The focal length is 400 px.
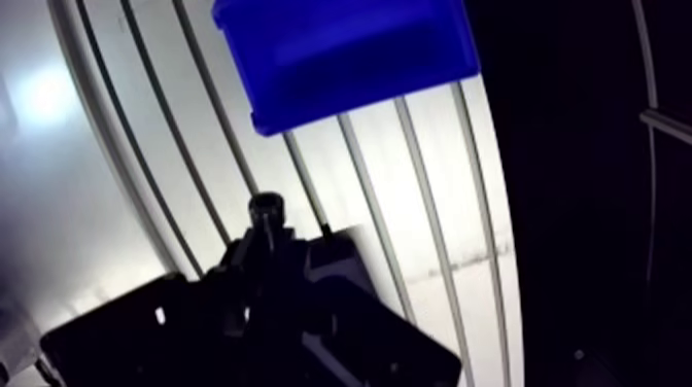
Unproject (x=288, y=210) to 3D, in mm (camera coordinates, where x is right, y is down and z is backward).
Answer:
(-50, 6, -368)

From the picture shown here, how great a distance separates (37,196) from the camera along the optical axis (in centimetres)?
36.3

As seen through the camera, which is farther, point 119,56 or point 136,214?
point 136,214

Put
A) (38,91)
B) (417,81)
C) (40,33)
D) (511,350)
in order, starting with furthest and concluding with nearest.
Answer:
(511,350) > (38,91) > (40,33) > (417,81)

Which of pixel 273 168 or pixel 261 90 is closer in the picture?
pixel 261 90

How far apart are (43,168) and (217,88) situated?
0.235 meters

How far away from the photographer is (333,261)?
354mm

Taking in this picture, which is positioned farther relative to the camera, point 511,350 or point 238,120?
point 511,350

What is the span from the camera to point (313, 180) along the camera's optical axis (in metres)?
0.353

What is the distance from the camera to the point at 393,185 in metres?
0.352

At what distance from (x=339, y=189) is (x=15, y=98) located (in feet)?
1.230

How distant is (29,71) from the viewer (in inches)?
11.86

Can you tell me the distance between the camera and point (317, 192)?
0.358 meters

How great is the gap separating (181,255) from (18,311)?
348mm

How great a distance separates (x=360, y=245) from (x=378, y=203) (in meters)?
0.046

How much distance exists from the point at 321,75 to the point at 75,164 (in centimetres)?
27.3

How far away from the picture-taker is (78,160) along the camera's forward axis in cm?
34.3

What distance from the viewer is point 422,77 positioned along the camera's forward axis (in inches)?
9.78

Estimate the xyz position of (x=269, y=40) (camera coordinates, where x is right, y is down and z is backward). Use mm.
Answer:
(-59, -133, -299)

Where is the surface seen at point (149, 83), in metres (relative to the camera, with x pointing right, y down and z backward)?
(-0.177, -0.111, -0.321)

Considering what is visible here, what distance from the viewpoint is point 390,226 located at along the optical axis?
0.369 m

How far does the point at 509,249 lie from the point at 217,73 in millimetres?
325

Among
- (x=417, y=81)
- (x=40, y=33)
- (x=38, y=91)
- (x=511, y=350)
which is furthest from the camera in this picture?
(x=511, y=350)
